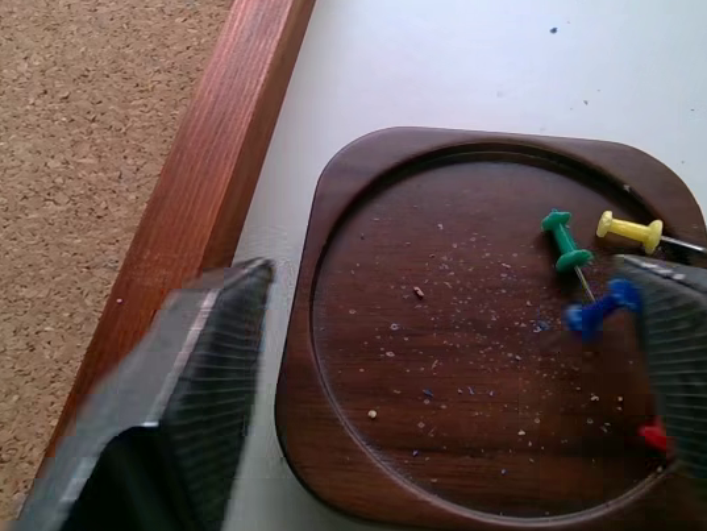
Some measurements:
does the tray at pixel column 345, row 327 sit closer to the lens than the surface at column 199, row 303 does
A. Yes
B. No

B

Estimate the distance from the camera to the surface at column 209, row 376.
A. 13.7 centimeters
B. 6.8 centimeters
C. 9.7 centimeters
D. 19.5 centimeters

B

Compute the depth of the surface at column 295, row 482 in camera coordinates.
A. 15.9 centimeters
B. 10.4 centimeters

B

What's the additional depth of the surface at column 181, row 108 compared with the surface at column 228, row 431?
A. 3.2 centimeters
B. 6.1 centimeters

B

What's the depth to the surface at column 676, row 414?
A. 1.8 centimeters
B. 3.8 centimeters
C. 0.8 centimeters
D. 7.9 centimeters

D

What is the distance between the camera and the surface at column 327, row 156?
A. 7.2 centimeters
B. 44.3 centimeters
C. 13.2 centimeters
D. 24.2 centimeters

C

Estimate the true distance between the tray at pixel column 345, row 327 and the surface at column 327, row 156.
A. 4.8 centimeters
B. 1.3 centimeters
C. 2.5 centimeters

A

